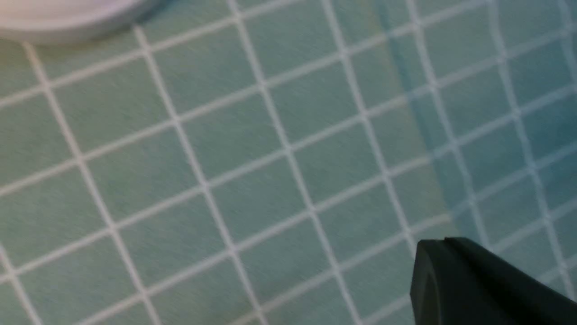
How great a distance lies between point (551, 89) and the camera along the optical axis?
0.839 ft

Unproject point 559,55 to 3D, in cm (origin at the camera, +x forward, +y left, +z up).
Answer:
(25.5, -16.8, 7.0)

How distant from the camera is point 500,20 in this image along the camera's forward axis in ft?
0.790

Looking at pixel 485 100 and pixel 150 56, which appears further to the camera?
pixel 485 100

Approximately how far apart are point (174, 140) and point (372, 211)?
0.376 ft

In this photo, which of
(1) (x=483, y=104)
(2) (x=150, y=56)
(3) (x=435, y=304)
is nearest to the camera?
(3) (x=435, y=304)

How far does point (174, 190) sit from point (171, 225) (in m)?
0.018

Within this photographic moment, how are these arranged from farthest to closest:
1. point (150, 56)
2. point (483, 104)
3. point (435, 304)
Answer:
point (483, 104), point (150, 56), point (435, 304)

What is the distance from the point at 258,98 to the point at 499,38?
0.150 meters

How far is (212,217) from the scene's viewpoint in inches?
8.27

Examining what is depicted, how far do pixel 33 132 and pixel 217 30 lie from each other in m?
0.098

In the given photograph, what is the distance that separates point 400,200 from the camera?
235 millimetres

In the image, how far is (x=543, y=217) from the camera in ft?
0.849

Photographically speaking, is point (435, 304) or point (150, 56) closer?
point (435, 304)

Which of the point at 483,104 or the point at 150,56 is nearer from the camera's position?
the point at 150,56

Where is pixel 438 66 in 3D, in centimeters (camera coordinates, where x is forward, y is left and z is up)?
(23.3, -8.5, 5.7)

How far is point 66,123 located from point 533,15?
26.8 cm

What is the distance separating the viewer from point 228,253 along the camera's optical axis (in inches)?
8.39

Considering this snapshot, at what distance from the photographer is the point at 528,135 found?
0.831ft

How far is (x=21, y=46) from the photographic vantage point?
18.4 centimetres

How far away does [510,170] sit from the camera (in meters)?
0.251

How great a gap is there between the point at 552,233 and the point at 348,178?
144 millimetres

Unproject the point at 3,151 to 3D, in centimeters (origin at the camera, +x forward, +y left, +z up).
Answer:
(18.6, 13.1, 0.7)
